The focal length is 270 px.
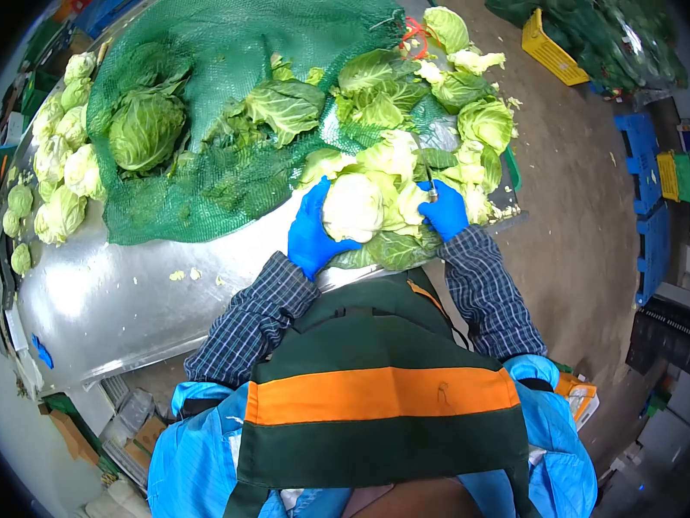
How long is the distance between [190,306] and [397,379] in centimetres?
51.5

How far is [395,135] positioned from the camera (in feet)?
1.485

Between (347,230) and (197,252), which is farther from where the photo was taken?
(197,252)

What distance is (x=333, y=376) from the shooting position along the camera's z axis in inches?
7.89

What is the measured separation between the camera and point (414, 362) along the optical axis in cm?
20.9

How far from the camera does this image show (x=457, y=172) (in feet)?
1.547

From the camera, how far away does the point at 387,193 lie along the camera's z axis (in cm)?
45.3

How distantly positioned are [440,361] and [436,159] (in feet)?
1.312

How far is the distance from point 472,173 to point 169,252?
26.61 inches

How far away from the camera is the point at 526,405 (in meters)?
0.177

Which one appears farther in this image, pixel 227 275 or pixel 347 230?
pixel 227 275

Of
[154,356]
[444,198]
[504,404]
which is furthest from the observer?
[154,356]

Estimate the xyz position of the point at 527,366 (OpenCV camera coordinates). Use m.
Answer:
(0.220, 0.131, 0.248)

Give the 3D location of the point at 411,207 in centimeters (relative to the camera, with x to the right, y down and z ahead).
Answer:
(11.7, -9.3, 46.0)

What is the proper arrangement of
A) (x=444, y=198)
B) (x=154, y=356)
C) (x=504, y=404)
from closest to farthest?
(x=504, y=404) < (x=444, y=198) < (x=154, y=356)

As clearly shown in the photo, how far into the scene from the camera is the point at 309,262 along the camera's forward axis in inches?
16.18

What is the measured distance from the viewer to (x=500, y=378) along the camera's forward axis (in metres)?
0.187

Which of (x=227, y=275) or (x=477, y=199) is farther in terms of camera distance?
(x=227, y=275)

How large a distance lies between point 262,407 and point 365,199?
31.8 centimetres

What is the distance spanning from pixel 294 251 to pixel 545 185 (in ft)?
5.564

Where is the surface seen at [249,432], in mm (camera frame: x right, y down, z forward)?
(-77, 133, 165)

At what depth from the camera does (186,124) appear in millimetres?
446

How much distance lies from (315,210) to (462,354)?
288mm
